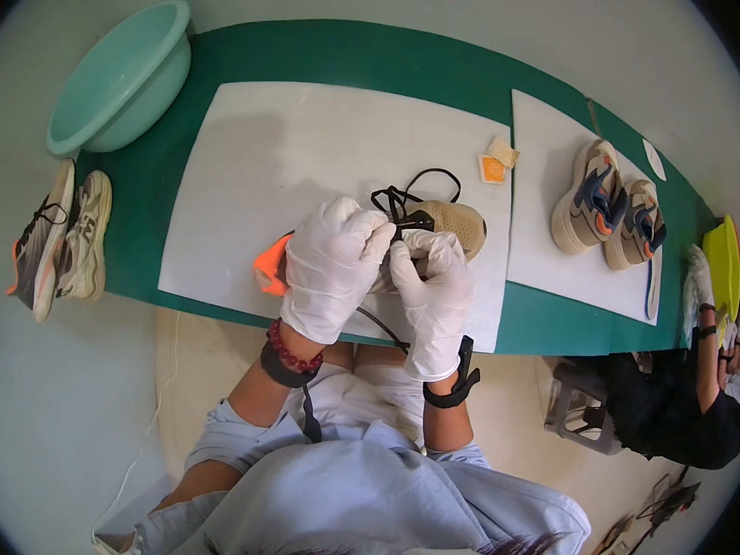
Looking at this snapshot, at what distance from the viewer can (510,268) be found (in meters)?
0.39

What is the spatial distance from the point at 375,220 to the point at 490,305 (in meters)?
0.23

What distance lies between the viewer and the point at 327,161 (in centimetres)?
37.6

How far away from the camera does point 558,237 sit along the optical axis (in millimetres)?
372

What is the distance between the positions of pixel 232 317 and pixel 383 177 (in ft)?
0.96

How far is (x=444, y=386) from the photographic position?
11.85 inches

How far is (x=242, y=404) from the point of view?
27.8cm

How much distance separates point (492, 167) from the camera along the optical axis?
387 millimetres

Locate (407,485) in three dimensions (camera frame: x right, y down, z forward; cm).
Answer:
(3.8, 19.7, 21.6)

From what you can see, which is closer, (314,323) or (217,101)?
(314,323)

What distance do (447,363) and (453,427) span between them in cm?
9.9

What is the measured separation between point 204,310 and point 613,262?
2.277 ft

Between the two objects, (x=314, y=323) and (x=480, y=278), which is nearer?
(x=314, y=323)

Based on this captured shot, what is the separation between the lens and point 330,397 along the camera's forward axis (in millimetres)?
478

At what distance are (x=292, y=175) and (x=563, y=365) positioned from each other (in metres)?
1.26

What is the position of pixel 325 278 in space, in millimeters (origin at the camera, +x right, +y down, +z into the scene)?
(-36, 1, 234)

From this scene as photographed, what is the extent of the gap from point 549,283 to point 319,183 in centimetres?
38.4

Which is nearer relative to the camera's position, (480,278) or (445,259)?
(445,259)

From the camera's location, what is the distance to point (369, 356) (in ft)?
1.95

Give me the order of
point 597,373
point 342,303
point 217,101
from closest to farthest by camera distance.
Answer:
1. point 342,303
2. point 217,101
3. point 597,373

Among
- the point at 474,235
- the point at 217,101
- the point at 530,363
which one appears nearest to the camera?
the point at 474,235

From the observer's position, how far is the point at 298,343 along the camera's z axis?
25.1 cm

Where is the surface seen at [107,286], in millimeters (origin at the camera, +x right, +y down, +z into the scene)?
(-470, 17, 348)
